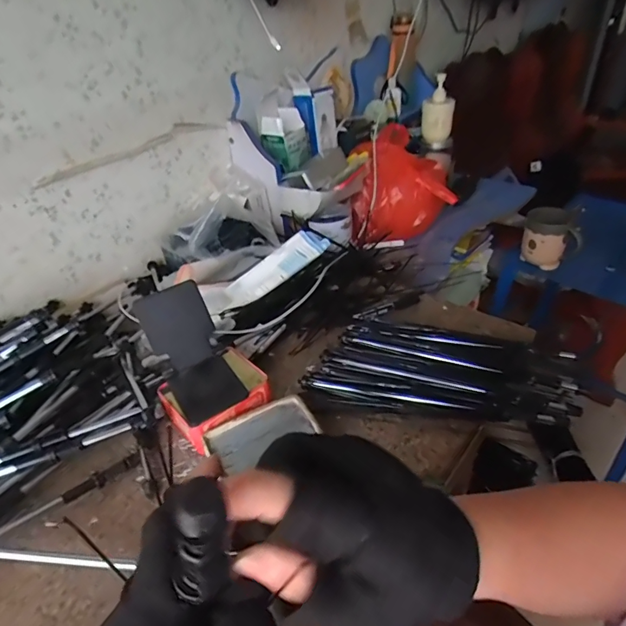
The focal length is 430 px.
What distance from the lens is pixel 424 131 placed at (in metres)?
1.143

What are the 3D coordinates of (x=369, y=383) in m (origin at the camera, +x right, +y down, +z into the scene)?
(0.076, 0.096, 0.581)

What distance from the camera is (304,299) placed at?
29.77 inches

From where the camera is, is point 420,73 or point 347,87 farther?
point 420,73

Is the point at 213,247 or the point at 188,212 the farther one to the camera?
the point at 188,212

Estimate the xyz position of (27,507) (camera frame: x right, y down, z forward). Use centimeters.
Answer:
(-33.3, 22.6, 50.0)

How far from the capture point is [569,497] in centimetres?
28.2

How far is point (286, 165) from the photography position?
912mm

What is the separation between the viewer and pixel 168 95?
2.524 ft

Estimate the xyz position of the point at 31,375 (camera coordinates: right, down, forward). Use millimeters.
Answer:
(-370, 82, 563)

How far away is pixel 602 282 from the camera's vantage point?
854mm

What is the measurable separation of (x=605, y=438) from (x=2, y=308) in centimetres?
178.4

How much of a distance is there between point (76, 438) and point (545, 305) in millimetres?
1370

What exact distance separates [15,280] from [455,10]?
57.73 inches

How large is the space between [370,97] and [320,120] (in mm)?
337

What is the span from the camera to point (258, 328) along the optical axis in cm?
68.9

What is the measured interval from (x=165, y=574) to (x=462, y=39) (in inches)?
72.21

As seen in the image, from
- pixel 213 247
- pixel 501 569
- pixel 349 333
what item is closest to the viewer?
pixel 501 569

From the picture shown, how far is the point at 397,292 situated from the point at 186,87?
53.8 centimetres

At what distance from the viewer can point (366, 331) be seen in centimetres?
64.3

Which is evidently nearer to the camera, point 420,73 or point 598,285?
point 598,285

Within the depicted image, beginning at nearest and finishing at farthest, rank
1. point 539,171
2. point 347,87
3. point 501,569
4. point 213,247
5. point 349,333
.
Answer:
1. point 501,569
2. point 349,333
3. point 213,247
4. point 347,87
5. point 539,171

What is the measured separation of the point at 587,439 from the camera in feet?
5.021
